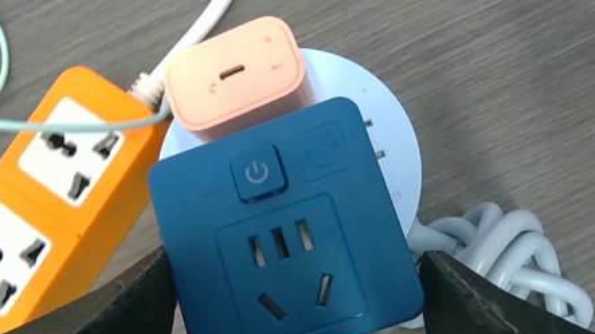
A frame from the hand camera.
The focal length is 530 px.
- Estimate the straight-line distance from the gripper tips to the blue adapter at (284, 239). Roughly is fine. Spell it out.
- two centimetres
